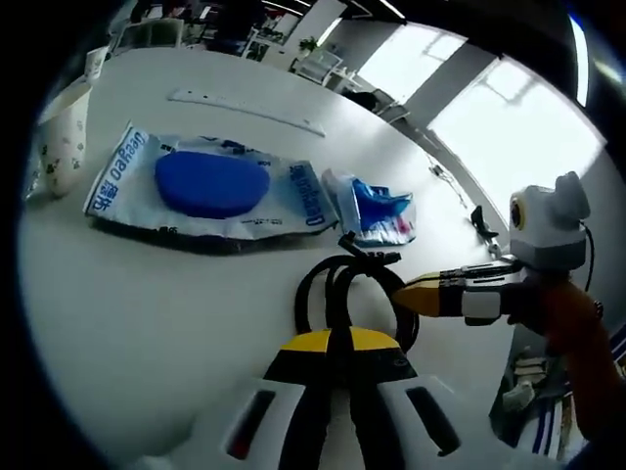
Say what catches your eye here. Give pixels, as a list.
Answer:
- white table (127, 294)
- big windows (509, 127)

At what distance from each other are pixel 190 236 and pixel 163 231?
0.065 ft

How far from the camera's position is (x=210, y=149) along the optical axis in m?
0.170

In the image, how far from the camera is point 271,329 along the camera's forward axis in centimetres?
12.1

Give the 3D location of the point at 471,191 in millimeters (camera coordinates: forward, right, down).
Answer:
(1778, 1452, -525)

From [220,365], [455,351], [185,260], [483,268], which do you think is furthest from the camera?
[455,351]

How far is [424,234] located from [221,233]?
0.322 meters

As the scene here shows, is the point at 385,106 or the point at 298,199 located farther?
the point at 385,106

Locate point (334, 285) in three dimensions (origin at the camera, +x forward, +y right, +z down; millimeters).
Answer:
(157, 1, 34)

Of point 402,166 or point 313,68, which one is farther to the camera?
point 313,68

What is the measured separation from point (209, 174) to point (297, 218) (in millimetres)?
86

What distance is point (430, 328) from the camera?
21.1cm

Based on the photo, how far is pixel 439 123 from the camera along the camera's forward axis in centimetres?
206.4

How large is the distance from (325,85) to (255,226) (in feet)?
10.820

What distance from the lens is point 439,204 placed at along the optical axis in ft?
1.826

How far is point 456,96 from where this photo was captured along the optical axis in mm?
1765

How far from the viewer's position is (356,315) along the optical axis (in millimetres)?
165

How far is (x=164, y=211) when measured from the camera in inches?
4.25
